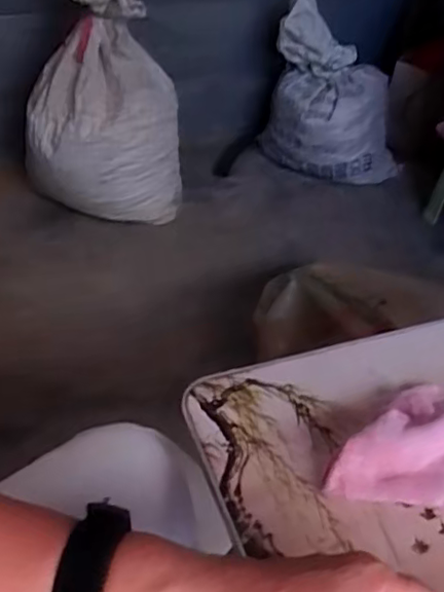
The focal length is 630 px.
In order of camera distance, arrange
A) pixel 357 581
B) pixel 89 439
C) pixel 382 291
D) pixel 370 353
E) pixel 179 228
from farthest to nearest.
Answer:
pixel 179 228 → pixel 382 291 → pixel 370 353 → pixel 89 439 → pixel 357 581

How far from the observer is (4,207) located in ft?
4.886

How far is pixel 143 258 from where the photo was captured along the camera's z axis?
140.4 centimetres

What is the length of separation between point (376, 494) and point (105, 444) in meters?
0.193

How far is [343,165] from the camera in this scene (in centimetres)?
167.4

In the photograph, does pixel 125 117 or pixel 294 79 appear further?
pixel 294 79

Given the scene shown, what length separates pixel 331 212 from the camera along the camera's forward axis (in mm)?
1584

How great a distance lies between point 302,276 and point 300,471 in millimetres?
678

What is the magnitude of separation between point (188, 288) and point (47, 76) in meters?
0.542

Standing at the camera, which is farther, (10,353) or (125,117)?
(125,117)

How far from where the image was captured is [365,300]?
1012mm

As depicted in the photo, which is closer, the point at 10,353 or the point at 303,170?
the point at 10,353

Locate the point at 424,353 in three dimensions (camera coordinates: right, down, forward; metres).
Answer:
(0.174, 0.049, 0.536)

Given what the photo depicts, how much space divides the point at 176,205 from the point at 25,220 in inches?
13.97

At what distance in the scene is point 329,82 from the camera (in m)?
1.692

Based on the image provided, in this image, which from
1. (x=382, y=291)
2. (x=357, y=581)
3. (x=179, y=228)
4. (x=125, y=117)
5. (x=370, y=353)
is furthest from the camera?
(x=179, y=228)

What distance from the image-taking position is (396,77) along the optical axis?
71.94 inches

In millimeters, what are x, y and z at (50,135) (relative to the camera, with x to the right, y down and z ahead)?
(-359, -338, 1344)

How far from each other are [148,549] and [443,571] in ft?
0.676

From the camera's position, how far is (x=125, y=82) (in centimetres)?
138.8

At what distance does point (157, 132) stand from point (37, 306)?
466 mm

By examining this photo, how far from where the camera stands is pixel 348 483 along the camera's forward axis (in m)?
0.415

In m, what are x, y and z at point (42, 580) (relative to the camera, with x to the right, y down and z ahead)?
(-0.074, 0.117, 0.266)
